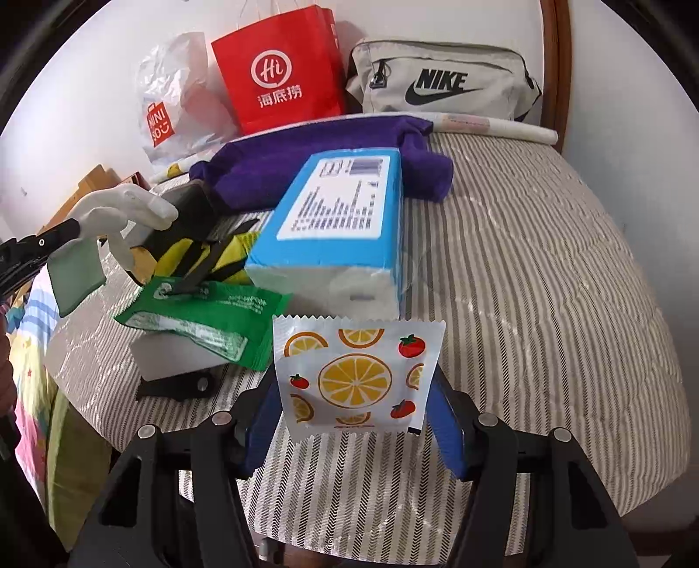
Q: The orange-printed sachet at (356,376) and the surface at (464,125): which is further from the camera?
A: the surface at (464,125)
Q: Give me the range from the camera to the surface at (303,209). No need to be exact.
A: 18 cm
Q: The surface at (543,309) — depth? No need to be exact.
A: 17 cm
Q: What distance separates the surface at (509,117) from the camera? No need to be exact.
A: 35 cm
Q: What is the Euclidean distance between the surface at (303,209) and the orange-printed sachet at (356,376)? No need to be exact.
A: 12 cm
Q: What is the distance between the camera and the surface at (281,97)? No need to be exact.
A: 41 cm
